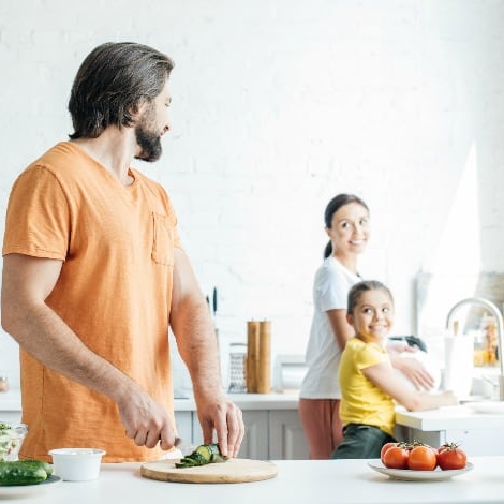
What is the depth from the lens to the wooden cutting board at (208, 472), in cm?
186.7
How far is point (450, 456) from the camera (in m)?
1.908
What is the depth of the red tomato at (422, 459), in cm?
189.7
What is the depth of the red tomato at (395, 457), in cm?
190.4
